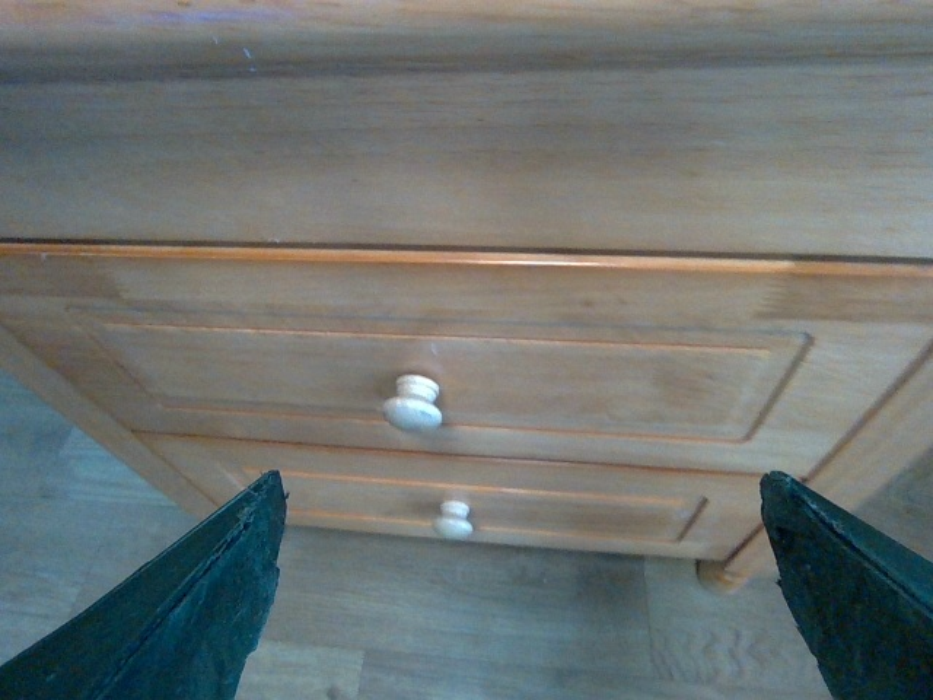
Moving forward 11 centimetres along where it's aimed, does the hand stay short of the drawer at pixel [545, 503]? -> yep
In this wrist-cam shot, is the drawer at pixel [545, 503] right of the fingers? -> yep
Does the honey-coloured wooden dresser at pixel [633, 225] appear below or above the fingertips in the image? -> above
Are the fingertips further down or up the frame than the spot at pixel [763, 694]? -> up
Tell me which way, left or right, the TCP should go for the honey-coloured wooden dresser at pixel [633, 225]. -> right
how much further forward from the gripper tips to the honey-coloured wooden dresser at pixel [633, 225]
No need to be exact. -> 4 inches
